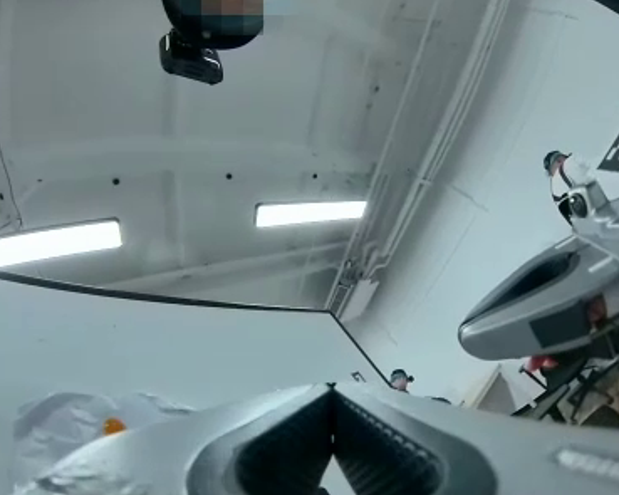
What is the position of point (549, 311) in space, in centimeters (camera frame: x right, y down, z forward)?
(12.1, 3.2, 9.6)

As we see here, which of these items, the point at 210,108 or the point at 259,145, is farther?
the point at 259,145

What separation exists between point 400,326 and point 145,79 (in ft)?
14.271

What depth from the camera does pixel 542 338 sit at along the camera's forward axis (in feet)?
0.336

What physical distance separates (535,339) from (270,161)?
112.42 inches

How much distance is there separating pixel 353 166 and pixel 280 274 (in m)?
1.810

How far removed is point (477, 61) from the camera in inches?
82.74

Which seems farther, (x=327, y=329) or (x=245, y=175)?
(x=245, y=175)

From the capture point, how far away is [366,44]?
7.863 ft

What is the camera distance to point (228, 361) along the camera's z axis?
52.9 cm

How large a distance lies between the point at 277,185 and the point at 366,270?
180.9 cm

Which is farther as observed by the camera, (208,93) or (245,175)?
(245,175)

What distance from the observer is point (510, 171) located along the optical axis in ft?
7.842

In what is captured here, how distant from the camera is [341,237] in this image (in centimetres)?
386.4

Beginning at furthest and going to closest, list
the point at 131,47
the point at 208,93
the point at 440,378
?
the point at 440,378
the point at 208,93
the point at 131,47

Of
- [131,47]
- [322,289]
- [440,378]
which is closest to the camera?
[131,47]

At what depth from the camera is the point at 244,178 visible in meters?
2.673

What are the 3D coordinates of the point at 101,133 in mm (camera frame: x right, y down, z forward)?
(-1756, -962, 1700)

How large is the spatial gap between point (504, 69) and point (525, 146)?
0.984 m

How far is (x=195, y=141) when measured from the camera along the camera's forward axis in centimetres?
219.2

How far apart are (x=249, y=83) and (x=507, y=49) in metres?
2.992

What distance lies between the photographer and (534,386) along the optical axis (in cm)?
223.5

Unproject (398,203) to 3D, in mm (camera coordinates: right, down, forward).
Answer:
(1231, -610, 3363)
